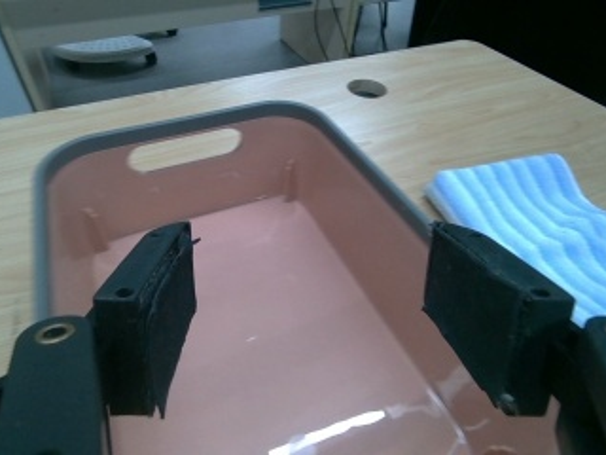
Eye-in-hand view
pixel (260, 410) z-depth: 23.0 centimeters
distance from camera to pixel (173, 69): 176.3 centimeters
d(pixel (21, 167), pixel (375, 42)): 190.2 centimeters
